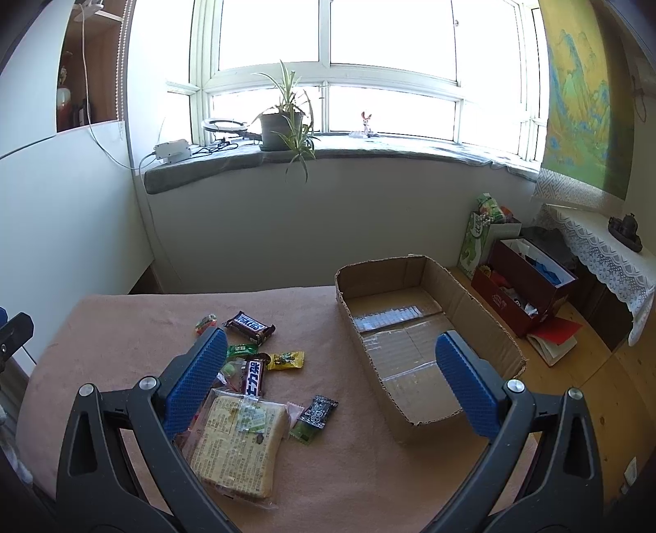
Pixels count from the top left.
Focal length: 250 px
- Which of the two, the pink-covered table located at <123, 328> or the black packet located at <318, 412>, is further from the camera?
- The pink-covered table
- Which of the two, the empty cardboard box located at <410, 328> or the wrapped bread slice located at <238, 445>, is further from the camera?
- The empty cardboard box
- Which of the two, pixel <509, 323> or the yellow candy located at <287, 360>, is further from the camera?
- Pixel <509, 323>
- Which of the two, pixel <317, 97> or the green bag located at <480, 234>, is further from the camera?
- Pixel <317, 97>
